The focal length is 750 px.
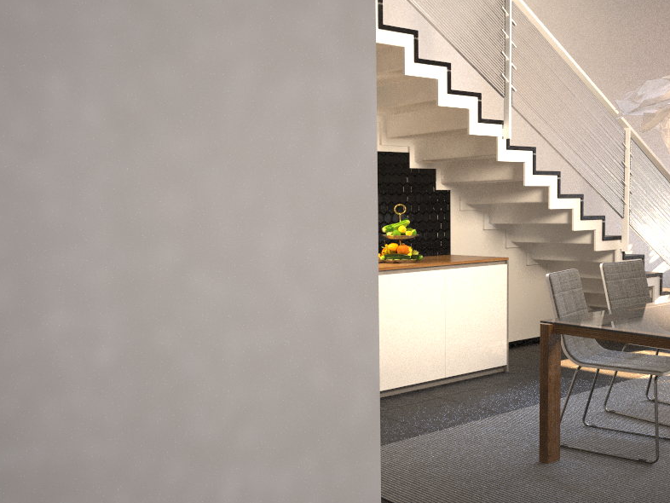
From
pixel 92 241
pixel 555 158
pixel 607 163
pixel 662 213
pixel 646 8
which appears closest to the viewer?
pixel 92 241

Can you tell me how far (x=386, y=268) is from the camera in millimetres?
5061

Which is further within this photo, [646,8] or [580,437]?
[646,8]

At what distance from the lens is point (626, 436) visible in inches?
165

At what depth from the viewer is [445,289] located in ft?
17.8

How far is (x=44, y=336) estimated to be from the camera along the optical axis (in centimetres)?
30

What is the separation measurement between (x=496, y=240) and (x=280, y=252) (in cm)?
648

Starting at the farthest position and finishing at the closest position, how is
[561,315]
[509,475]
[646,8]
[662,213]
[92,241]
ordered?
[646,8] > [662,213] > [561,315] > [509,475] > [92,241]

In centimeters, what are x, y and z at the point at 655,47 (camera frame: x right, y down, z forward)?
(336, -215, 815)

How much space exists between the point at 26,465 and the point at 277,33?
0.22m

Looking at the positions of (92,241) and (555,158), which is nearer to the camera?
(92,241)

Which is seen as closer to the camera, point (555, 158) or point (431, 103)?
point (431, 103)

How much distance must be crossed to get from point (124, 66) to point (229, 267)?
99 millimetres

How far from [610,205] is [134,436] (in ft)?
20.3

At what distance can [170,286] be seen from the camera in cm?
33

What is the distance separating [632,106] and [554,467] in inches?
74.8

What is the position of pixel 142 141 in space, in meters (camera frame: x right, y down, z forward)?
(-0.08, -0.05, 0.32)

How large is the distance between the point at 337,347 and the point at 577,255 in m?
6.54

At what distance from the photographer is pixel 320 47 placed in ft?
1.23

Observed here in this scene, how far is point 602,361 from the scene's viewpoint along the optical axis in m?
4.00

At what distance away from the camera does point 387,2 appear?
5.80m

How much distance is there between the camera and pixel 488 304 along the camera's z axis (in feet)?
18.7

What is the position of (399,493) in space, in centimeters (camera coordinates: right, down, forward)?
(29, 108, 337)
